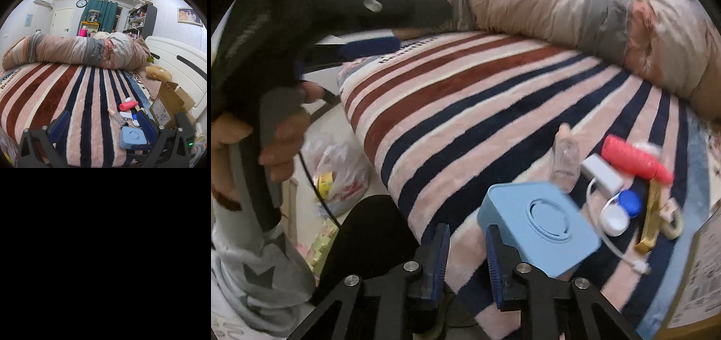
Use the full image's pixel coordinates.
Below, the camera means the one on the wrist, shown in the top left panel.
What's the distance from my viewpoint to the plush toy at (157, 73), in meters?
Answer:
About 0.519 m.
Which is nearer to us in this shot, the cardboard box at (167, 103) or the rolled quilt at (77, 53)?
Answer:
The cardboard box.
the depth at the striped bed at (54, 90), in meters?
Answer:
The striped bed at (54, 90) sits about 0.321 m away.
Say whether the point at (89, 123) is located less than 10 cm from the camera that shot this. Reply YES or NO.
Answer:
NO.
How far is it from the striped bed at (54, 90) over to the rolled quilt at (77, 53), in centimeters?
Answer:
About 35.2 cm apart.
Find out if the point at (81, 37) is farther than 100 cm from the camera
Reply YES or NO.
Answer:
NO.
